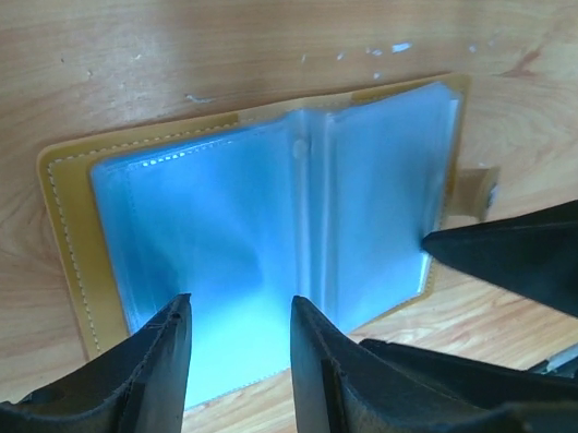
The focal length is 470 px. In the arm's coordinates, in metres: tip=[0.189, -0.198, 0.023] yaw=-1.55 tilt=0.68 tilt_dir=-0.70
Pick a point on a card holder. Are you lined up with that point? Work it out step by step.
Card holder: pixel (260, 208)
Spot straight below the gripper: (218, 284)
Error right in the image ≈ 0.016 m
Error up in the image ≈ 0.025 m
Image right, in the arm's axes = (cos(yaw), sin(yaw)) = (cos(-1.55), sin(-1.55)) = (0.021, -1.000)
Image up, in the arm's axes = (-sin(yaw), cos(yaw)) = (1.000, 0.021)
Move = error right · image right + error up · image up = 0.016 · (0.021, -1.000) + 0.025 · (1.000, 0.021) = (0.025, -0.015) m
New position = tip + move = (0.189, -0.198) + (0.025, -0.015) = (0.214, -0.213) m
Distance to move = √(0.025² + (-0.015)²) = 0.029 m
Lined up (within 0.02 m)? 0.029 ≥ 0.02, so no
